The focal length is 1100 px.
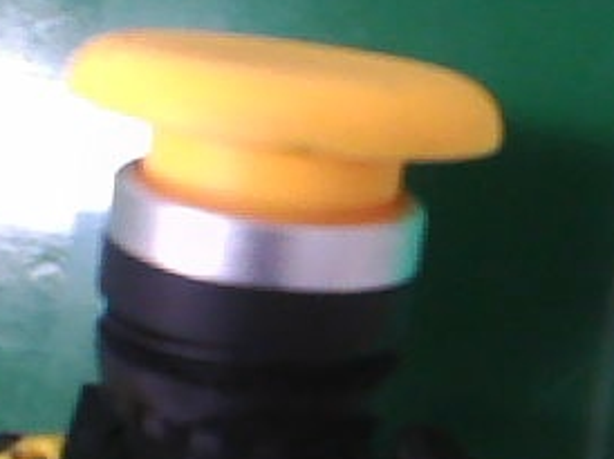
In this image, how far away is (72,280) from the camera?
6.15 inches

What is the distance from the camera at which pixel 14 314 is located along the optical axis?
156 mm

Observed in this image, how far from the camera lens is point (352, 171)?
95mm

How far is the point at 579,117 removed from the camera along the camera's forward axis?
158mm

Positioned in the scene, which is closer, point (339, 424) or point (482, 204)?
point (339, 424)

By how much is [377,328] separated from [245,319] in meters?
0.013

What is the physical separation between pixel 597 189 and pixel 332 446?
79 millimetres

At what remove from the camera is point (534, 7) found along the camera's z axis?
157mm

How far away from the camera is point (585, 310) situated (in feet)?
0.523

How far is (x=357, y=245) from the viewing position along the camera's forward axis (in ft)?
0.308

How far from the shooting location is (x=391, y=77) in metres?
0.098

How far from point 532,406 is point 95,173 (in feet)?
0.230

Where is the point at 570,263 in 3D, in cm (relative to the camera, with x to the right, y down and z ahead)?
(3.7, 0.5, 15.9)

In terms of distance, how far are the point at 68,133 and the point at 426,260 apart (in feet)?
0.178

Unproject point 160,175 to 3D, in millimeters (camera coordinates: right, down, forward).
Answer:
(-13, -5, 96)

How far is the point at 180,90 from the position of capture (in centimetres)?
9.0

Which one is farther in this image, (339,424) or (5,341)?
(5,341)

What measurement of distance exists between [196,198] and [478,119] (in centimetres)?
2.6

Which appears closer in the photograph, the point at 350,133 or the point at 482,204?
the point at 350,133

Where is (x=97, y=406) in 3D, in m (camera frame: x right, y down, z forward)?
(-0.020, 0.017, 0.103)
